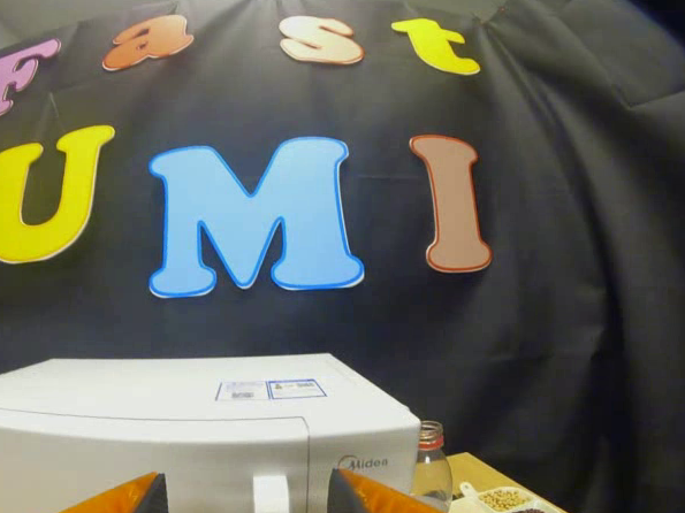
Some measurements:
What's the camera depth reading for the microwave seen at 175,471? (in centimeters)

16.0 cm.

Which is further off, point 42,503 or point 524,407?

Point 524,407.

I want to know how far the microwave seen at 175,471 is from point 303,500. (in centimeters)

7.9 cm.

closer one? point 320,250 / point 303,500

Point 303,500.

